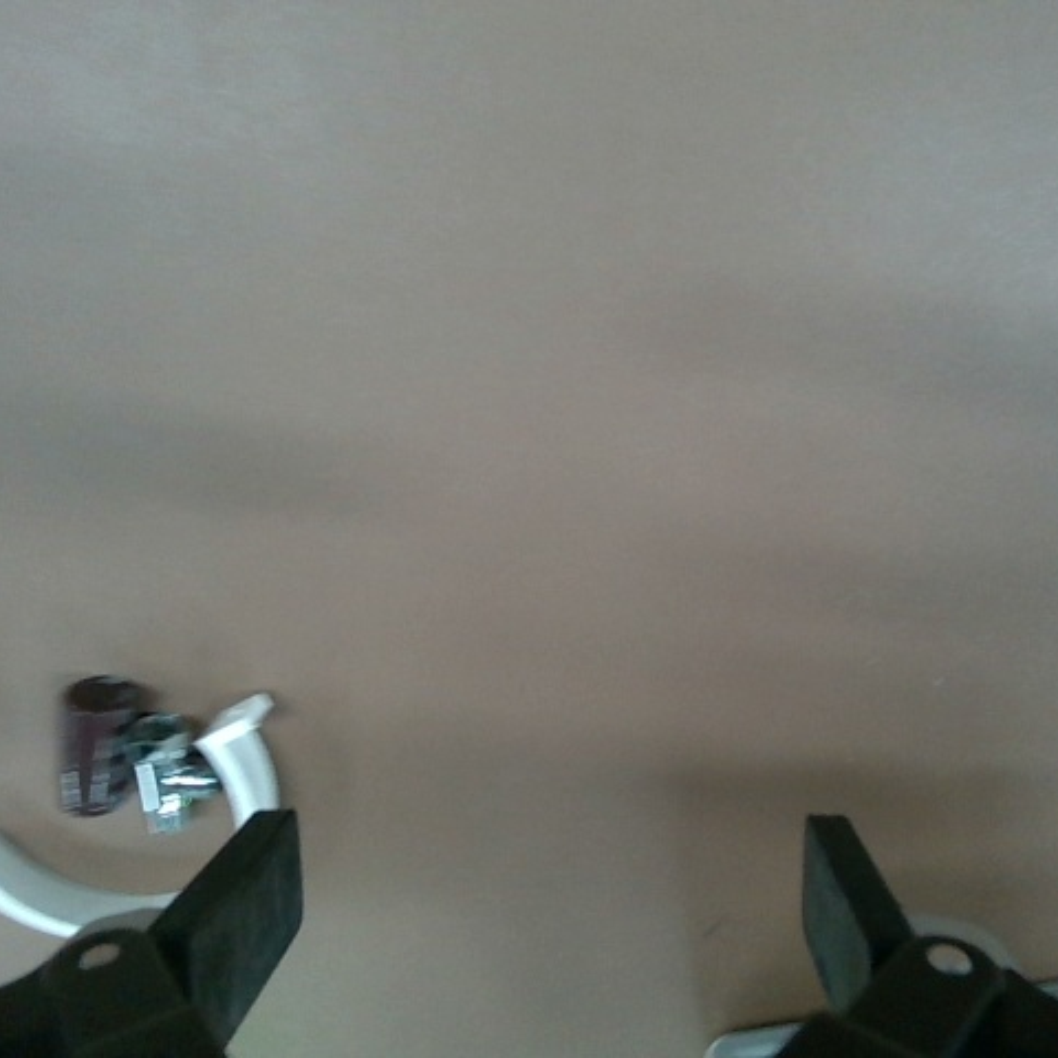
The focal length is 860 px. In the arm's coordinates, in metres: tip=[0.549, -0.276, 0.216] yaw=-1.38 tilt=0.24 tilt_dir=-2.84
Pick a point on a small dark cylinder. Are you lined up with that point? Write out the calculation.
Small dark cylinder: pixel (98, 743)
Spot straight below the gripper: (565, 513)
Offset right in the image: about -0.217 m
Offset up in the image: about -0.098 m
Image right, in the arm's axes = (cos(yaw), sin(yaw)) = (cos(-1.38), sin(-1.38)) = (0.190, -0.982)
Image up, in the arm's axes = (-sin(yaw), cos(yaw)) = (0.982, 0.190)
Move = offset right * image right + offset up * image up = -0.217 * (0.190, -0.982) + (-0.098) * (0.982, 0.190) = (-0.137, 0.194) m
New position = tip + move = (0.549, -0.276) + (-0.137, 0.194) = (0.412, -0.082) m
Length of the move = sqrt((-0.137)^2 + 0.194^2) = 0.237 m
Lined up (within 0.02 m)? 0.237 >= 0.02, so no
